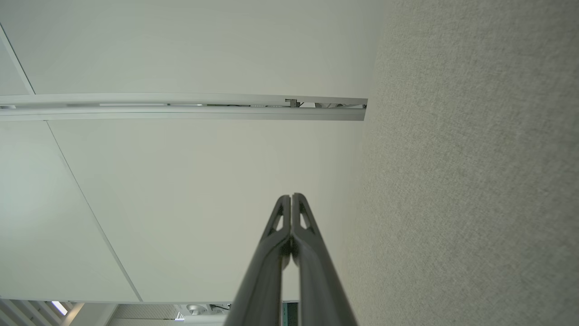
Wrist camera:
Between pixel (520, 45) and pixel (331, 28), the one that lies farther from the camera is pixel (331, 28).
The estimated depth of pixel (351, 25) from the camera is 0.575 metres.
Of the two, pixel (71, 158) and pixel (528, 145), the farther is pixel (71, 158).
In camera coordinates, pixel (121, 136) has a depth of 0.705 metres.
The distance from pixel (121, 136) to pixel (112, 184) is 0.200 metres.
